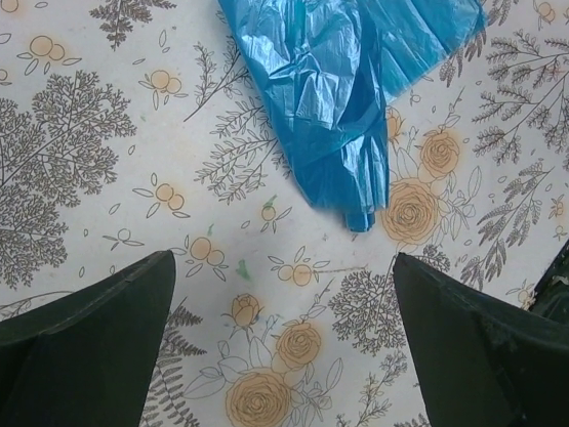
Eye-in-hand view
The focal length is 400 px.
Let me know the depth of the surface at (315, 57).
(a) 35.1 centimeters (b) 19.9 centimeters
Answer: b
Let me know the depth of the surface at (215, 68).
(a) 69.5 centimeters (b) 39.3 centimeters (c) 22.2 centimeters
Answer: c
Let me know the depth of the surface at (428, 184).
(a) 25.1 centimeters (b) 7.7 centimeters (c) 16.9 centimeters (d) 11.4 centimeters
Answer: a
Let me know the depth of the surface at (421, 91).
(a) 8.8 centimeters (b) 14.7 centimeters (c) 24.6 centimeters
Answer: c
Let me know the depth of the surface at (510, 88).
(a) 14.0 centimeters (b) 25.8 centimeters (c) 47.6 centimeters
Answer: b
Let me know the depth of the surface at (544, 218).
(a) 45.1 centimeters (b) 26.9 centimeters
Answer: b
